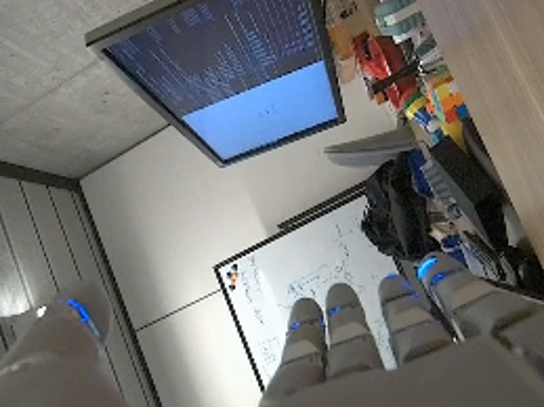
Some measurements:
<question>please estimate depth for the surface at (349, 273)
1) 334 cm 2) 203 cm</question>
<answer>2</answer>
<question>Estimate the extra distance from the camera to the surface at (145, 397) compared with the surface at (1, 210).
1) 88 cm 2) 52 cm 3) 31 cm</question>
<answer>3</answer>
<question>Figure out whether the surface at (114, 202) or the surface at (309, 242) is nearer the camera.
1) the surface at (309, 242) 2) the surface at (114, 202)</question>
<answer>1</answer>
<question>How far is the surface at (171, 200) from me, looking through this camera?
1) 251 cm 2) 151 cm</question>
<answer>1</answer>
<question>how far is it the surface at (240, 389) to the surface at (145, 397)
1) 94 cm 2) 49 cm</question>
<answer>2</answer>
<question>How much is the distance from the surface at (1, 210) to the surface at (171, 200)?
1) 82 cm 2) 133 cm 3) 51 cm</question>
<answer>1</answer>
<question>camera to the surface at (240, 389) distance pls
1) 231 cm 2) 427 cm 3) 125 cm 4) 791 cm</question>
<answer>1</answer>
